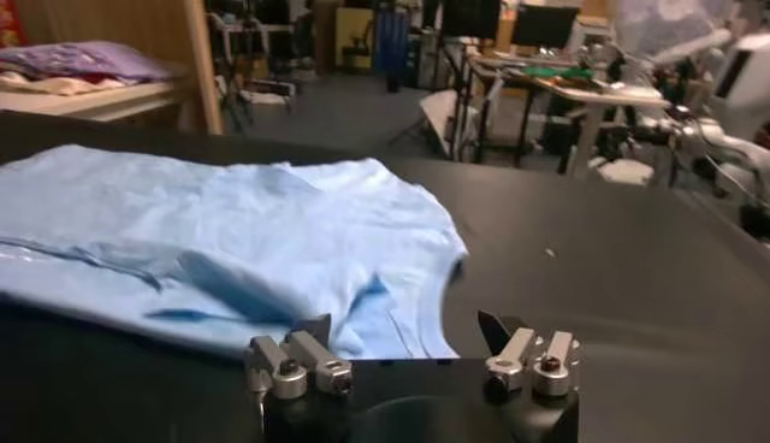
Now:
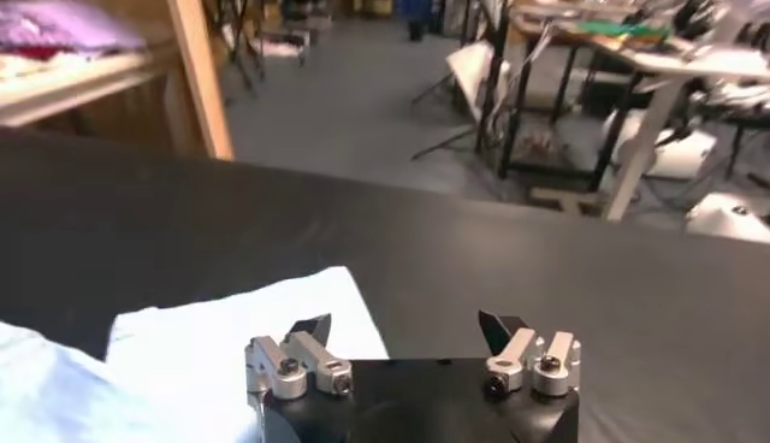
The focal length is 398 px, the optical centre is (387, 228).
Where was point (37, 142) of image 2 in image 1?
[111, 128]
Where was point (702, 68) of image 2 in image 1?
[615, 97]
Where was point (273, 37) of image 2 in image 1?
[261, 88]
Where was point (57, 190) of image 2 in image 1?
[136, 150]
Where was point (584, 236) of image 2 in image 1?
[490, 174]
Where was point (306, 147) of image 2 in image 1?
hidden
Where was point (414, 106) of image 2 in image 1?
[391, 146]
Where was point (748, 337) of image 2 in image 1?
[575, 211]
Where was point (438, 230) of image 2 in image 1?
[395, 170]
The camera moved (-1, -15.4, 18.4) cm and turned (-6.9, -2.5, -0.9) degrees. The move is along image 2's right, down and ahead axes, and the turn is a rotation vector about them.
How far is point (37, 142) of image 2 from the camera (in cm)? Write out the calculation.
Same point in image 1: (111, 128)
Lens distortion: small
With the camera's turn undone = (111, 128) rotated by (6.9, 2.5, 0.9) degrees = (128, 75)
Parallax in x = 128 − 37 = 91 px
Pixels from centre = 128 − 387 = -259 px
Depth = (focal length × move right − pixels from centre × move ahead) ÷ parallax = (398 × (-1) − (-259) × 18.4) ÷ 91 = (-398 − (-4765.6)) ÷ 91 = 4367.6 ÷ 91 = 48.0 cm
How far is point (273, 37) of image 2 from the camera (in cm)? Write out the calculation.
Same point in image 1: (261, 88)
Lens distortion: small
With the camera's turn undone = (261, 88) rotated by (6.9, 2.5, 0.9) degrees = (277, 32)
Parallax in y = 32 − 37 = -5 px, too small to triangulate
Estimated depth ≈ 431.4 cm
